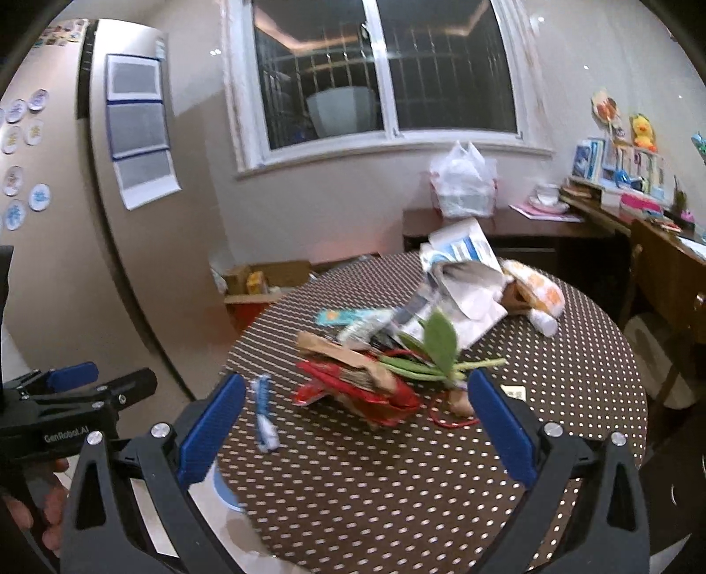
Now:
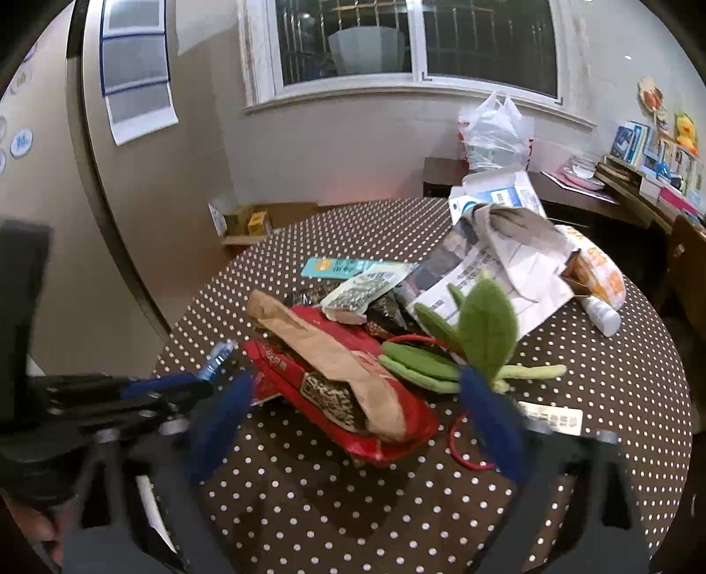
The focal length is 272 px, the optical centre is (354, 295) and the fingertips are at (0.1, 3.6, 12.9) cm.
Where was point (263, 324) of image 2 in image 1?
[309, 349]
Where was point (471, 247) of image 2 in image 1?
[434, 291]
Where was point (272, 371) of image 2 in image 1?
[320, 373]
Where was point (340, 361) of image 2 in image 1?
[359, 359]
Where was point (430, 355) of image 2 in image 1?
[411, 361]
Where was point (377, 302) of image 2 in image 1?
[375, 336]
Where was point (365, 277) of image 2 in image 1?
[364, 320]
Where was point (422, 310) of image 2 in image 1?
[403, 336]
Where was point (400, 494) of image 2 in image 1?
[403, 446]
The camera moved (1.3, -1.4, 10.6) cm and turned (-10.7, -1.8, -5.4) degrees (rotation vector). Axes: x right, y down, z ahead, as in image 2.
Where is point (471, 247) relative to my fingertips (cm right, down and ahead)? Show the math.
Match in image 1: (434, 291)
Lens distortion: too large to triangulate
Depth ≈ 21.3 cm
Right of the camera ≈ 9.9 cm
Down from the camera ≈ -4.1 cm
Offset = (right, down, depth) - fingertips = (9.9, -4.1, 21.3) - (0.1, 3.6, 12.9) = (9.8, -7.7, 8.4) cm
Is that point where the fingertips would close? no
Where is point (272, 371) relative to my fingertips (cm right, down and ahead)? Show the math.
Match in image 1: (320, 373)
Lens distortion: small
With the camera's turn undone = (320, 373) rotated by (10.7, 1.8, 5.4) degrees = (325, 317)
Disparity in y = 317 - 371 = -54 px
Pixels from centre = 317 - 295 = 22 px
Depth = (focal length · move down - pixels from centre · move ahead) / disparity = (272 · (-1.4) - 22 · 10.6) / (-54) = (-380.8 - 233.2) / (-54) = -614 / (-54) = 11.4 cm
Right of the camera ≈ -3.6 cm
Down from the camera ≈ 3.4 cm
Offset = (right, down, depth) - fingertips = (-3.6, 3.4, 11.4) - (0.1, 3.6, 12.9) = (-3.7, -0.2, -1.5) cm
Is that point where the fingertips would close? maybe
